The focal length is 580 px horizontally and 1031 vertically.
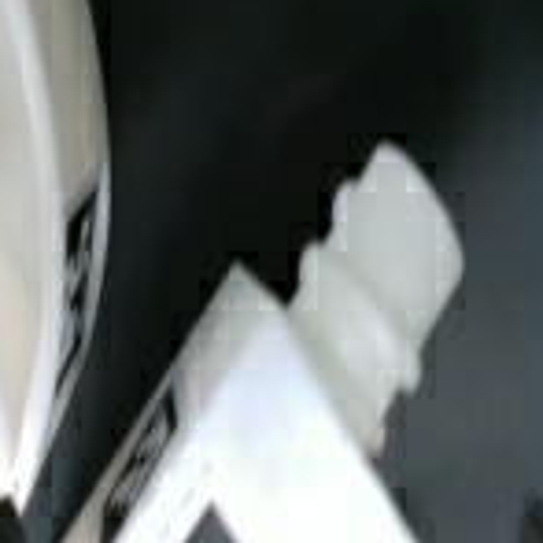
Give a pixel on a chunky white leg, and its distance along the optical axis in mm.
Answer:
(278, 467), 94 mm

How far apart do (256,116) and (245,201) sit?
0.010m

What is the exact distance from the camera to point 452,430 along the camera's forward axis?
13.1 cm

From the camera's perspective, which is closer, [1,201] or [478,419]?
[1,201]

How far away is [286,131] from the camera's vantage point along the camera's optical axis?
0.390 ft

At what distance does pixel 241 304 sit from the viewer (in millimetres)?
103

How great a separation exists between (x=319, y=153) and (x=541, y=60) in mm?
44

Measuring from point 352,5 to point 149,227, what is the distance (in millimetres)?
48

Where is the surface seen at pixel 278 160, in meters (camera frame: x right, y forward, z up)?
(0.002, 0.120, 0.013)

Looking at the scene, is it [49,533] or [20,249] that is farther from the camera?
[49,533]

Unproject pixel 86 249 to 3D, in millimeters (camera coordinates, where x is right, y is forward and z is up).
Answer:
(-34, 106, 2)

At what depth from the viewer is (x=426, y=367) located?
0.128 meters

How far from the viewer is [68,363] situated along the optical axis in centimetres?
10.6

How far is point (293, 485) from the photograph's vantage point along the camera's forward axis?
0.094 m

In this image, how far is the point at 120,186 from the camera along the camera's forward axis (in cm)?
11.9

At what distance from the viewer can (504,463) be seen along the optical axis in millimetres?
133

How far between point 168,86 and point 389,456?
6.6cm
